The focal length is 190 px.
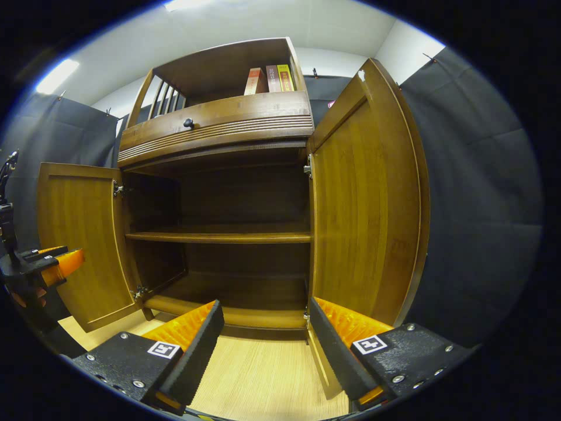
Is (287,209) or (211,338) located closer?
(211,338)

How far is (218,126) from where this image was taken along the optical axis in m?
0.403

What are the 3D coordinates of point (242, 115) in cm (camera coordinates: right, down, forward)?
(-8.5, -26.6, 39.9)

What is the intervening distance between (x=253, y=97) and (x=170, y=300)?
795mm

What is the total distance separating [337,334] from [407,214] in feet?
0.320

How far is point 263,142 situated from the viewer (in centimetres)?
40.2

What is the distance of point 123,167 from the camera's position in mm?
423

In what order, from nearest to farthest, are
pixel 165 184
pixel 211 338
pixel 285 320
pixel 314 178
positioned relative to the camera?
pixel 211 338, pixel 314 178, pixel 285 320, pixel 165 184

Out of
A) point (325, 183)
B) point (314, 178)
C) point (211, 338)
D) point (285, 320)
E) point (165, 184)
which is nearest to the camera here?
point (211, 338)

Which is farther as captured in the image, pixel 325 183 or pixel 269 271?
pixel 269 271

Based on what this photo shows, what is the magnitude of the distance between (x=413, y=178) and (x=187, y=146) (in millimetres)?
473

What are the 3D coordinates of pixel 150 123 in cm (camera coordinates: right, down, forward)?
(-39.1, -31.7, 41.6)

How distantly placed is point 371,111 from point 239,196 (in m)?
0.718

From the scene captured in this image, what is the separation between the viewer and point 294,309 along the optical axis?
54.0 cm

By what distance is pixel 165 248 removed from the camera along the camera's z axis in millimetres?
687

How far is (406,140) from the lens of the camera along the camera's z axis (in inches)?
3.73

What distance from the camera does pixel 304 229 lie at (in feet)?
1.683

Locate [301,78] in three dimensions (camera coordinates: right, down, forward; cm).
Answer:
(7.3, -42.2, 39.9)

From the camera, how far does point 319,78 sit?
93.5 cm

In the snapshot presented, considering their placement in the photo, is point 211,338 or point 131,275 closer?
point 211,338

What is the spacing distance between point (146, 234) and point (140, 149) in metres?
0.304

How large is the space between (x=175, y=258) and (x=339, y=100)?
900mm

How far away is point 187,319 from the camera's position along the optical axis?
0.336 ft
